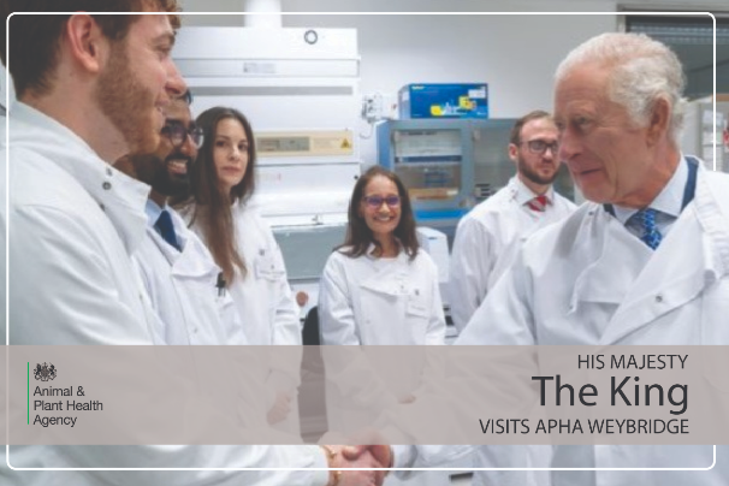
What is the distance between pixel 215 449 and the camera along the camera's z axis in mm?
655

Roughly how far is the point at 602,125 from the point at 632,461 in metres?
0.43

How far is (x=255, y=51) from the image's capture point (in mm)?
2408

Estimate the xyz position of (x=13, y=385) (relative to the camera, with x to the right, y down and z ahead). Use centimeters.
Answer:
(-35, 14, 60)

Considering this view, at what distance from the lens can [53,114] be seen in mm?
679

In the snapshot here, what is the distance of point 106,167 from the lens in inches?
26.7

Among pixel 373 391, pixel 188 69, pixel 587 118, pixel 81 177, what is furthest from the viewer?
pixel 188 69

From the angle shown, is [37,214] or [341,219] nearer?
[37,214]

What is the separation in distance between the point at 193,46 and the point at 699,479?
2235 millimetres

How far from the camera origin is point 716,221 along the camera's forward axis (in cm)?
76

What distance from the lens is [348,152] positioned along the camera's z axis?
2485 millimetres

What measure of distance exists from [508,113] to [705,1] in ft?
6.67

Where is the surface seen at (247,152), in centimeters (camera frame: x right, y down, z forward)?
(-30, -23, 154)

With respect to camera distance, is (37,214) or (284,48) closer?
(37,214)

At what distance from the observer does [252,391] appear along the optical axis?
53.6 inches

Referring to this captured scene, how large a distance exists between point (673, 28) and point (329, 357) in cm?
263

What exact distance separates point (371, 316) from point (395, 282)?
127 mm

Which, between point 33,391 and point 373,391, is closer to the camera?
point 33,391

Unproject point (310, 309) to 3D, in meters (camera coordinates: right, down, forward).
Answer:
(-0.19, 0.24, 2.15)

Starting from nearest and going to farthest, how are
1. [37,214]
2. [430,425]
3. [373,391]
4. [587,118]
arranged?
1. [37,214]
2. [587,118]
3. [430,425]
4. [373,391]

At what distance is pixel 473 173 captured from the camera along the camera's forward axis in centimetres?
305

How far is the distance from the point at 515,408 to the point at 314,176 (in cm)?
169

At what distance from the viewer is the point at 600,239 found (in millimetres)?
872
